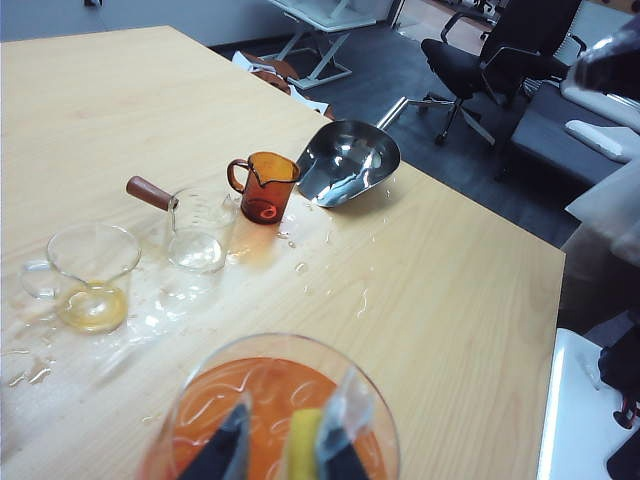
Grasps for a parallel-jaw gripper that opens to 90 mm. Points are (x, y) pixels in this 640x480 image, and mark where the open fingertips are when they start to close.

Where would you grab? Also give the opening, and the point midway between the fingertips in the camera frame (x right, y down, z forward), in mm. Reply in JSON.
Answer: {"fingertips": [[222, 169], [296, 201]], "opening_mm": 90, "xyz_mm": [-77, -62, 507]}

